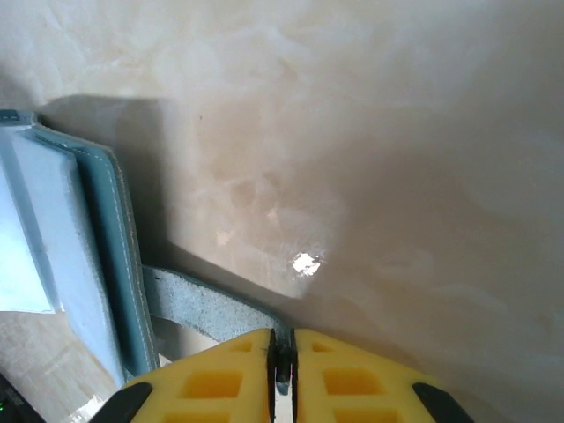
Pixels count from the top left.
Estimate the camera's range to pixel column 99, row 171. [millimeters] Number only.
103

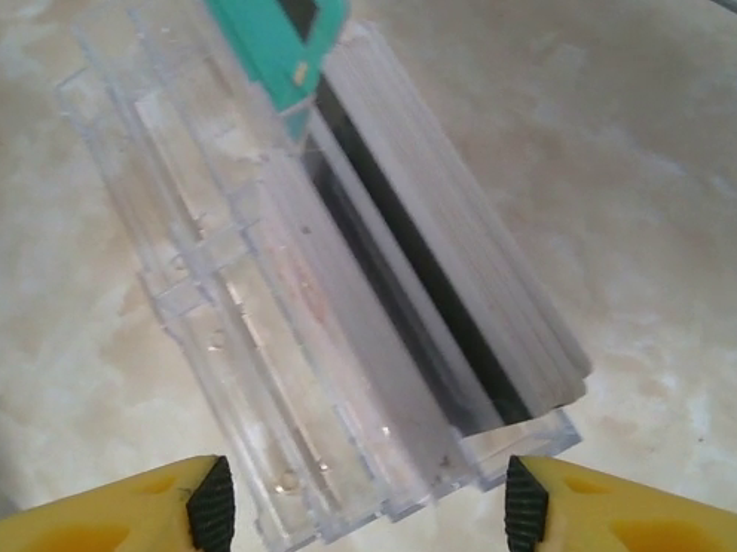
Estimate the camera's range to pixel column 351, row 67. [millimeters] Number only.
125

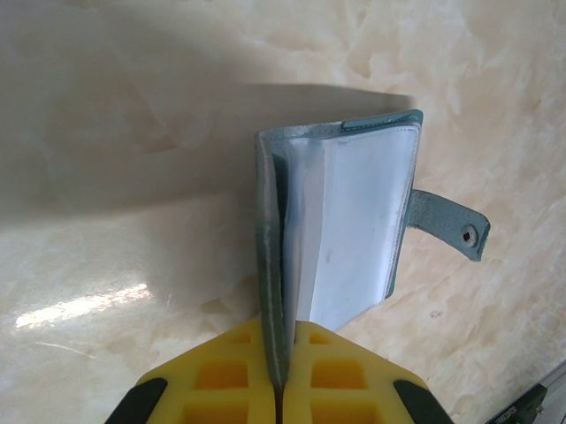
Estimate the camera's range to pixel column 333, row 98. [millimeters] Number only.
140

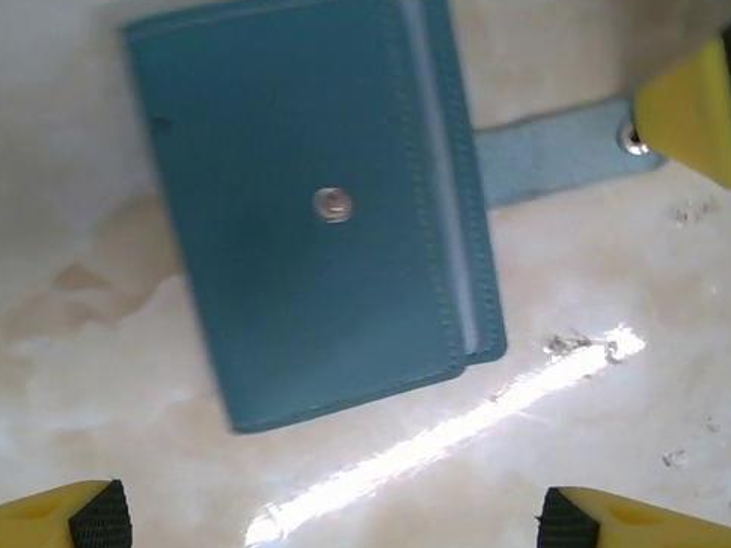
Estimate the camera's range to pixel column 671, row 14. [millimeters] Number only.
170

